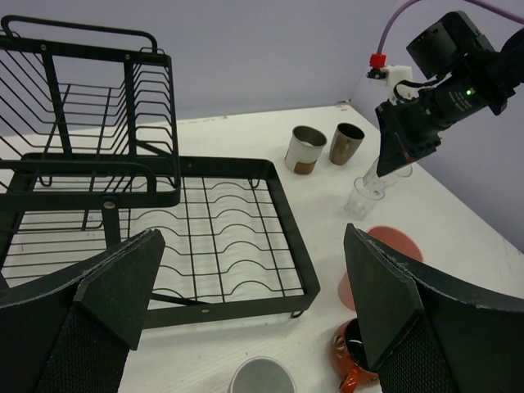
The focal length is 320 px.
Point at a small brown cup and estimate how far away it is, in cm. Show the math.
Position in the image: (348, 137)
Edges: (334, 163), (353, 125)
Apparent size = √((353 - 334)² + (163 - 125)²) = 42 px
Real size ≈ 9.8 cm
Distance = focal length · real size / apparent size = 320 · 9.8 / 42 = 74.7 cm
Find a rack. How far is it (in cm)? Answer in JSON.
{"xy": [237, 262], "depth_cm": 48.7}
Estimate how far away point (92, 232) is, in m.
0.465
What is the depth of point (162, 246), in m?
0.153
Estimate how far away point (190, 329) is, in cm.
42.4
